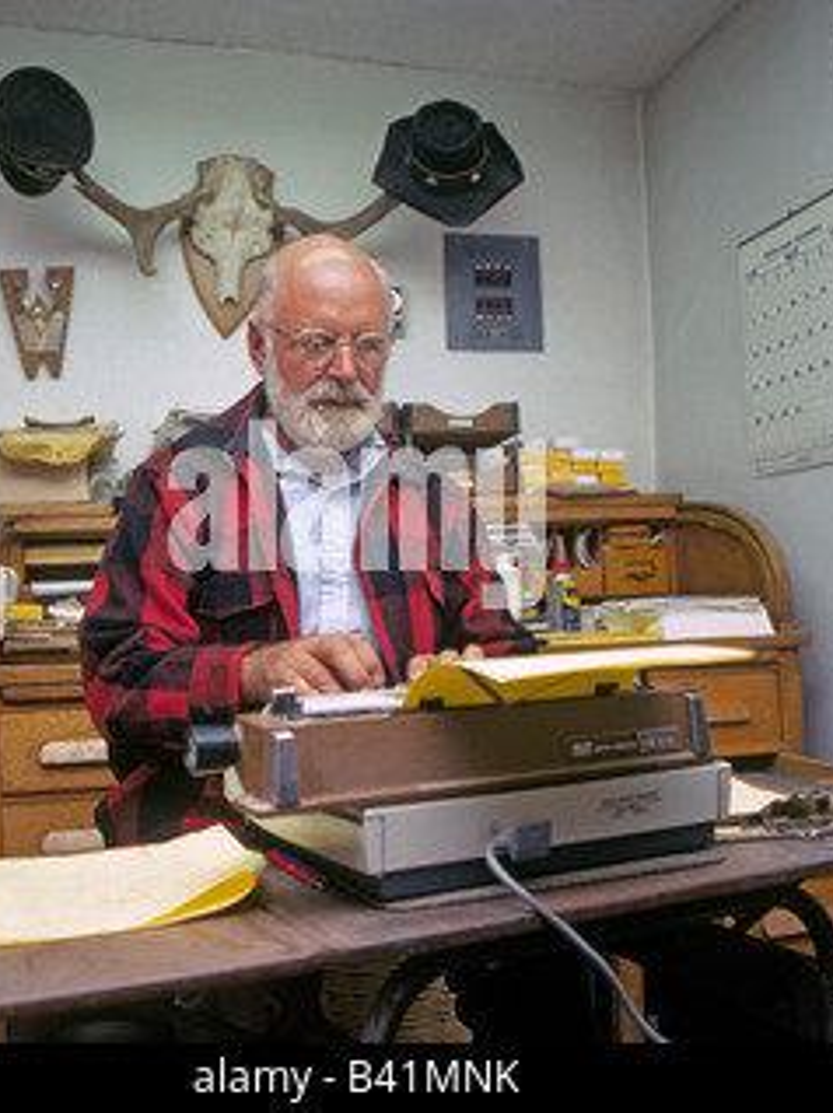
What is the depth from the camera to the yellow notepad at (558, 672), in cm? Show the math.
Opposite edges: (405, 690), (752, 659)
Physical size across the line of sight ≈ 26.8 cm
Size in pixels = √((752 − 405)² + (690 − 659)²) = 348 px
Focal length ≈ 980 px
Depth = focal length × physical size ÷ size in pixels = 980 × 26.8 ÷ 348 = 75.5 cm
